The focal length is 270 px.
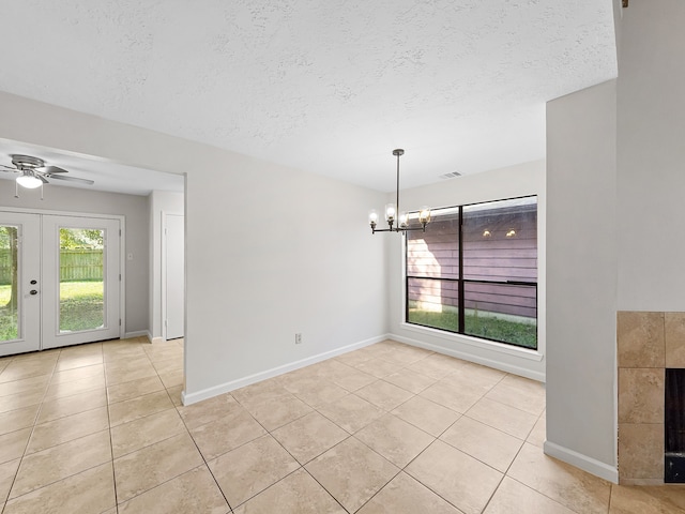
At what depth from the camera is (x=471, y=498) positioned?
171 cm

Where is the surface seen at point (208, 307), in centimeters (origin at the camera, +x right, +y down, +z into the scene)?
(-146, 55, 295)

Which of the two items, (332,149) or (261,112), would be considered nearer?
(261,112)

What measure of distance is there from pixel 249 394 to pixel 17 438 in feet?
5.95

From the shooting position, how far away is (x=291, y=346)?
3.64m

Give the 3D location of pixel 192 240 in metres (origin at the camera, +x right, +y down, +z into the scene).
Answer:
(-1.58, -0.17, 2.85)

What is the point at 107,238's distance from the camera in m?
4.94

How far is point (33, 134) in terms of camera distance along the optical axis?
6.89 feet

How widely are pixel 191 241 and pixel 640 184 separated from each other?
12.6 ft

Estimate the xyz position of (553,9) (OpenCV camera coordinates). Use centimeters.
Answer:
(102, -119, 131)

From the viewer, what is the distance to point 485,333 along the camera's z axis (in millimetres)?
3920

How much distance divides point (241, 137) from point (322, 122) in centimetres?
91

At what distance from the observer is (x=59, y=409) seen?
266cm

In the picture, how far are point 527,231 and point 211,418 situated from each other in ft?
13.9

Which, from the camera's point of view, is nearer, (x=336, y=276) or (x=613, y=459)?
(x=613, y=459)

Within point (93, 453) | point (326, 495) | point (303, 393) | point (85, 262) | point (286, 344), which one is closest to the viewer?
point (326, 495)

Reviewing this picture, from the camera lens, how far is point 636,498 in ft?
5.61

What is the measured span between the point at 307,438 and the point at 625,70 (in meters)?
3.75

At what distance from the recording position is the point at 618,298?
1.92 m

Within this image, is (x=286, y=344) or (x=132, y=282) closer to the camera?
(x=286, y=344)

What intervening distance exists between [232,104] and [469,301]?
3902 millimetres

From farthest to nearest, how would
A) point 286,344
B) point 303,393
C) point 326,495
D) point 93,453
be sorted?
1. point 286,344
2. point 303,393
3. point 93,453
4. point 326,495

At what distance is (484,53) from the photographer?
5.26 ft
